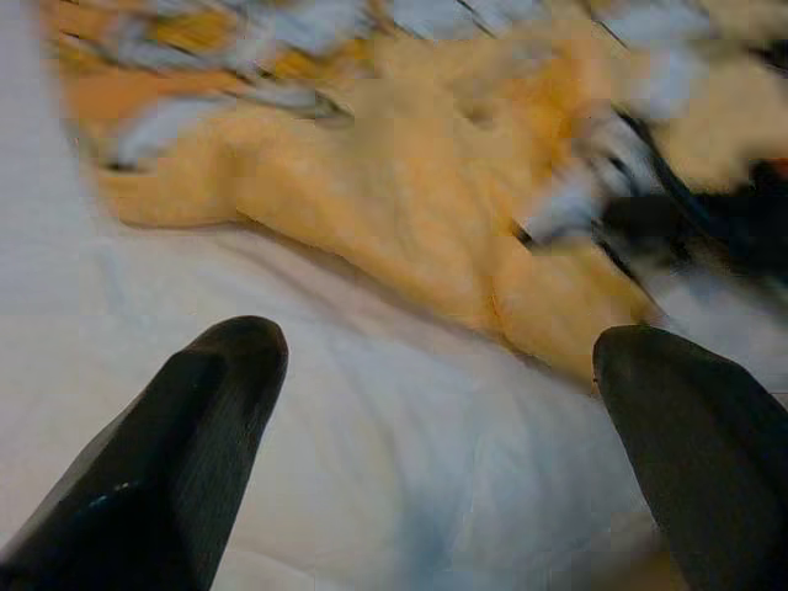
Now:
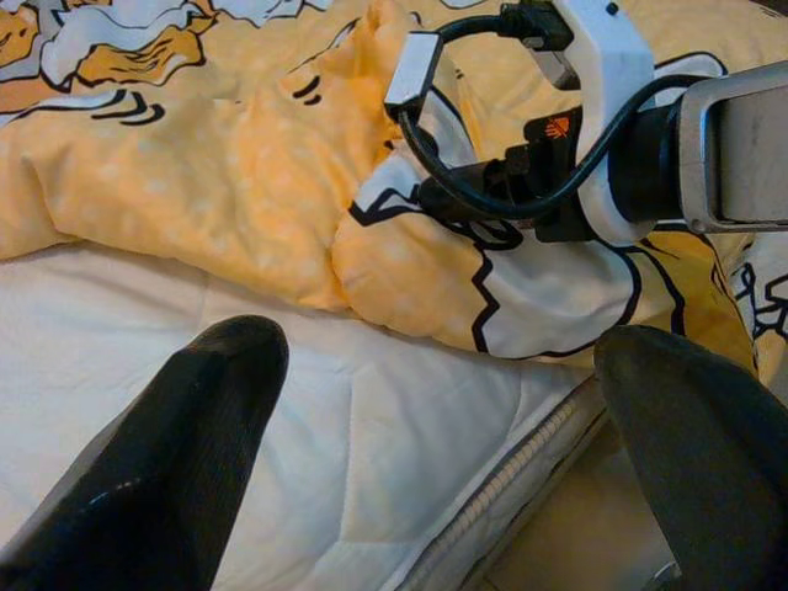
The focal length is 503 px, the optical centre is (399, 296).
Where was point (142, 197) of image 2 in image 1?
[321, 193]
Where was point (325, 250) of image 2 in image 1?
[481, 270]
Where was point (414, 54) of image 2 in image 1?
moved
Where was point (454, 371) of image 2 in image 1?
[591, 421]
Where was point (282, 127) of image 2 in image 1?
[451, 146]
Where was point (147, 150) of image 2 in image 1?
[333, 152]
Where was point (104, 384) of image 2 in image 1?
hidden
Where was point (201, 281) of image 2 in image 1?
[352, 279]
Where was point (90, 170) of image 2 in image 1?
[281, 162]
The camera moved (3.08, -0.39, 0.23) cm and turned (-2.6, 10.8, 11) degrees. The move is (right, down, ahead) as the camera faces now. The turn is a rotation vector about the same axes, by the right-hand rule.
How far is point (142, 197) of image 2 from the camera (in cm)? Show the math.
Same point in image 1: (321, 193)
Lens distortion: small
Without the rotation = (321, 193) rotated by (2.6, -10.8, -11) degrees = (197, 190)
Shift in x = 197 - 142 = 55 px
Pixels from centre = 197 - 399 = -202 px
Depth = (focal length * move right - pixels from centre * move ahead) / shift = (503 * 3.08 - (-202) * 0.23) / 55 = (1549.24 - (-46.46)) / 55 = 1595.7 / 55 = 29.0 cm
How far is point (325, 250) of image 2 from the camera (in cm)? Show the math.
Same point in image 1: (481, 270)
Lens distortion: small
Without the rotation = (481, 270) rotated by (2.6, -10.8, -11) degrees = (378, 242)
Shift in x = 378 - 325 = 53 px
Pixels from centre = 378 - 399 = -21 px
Depth = (focal length * move right - pixels from centre * move ahead) / shift = (503 * 3.08 - (-21) * 0.23) / 53 = (1549.24 - (-4.83)) / 53 = 1554.07 / 53 = 29.3 cm
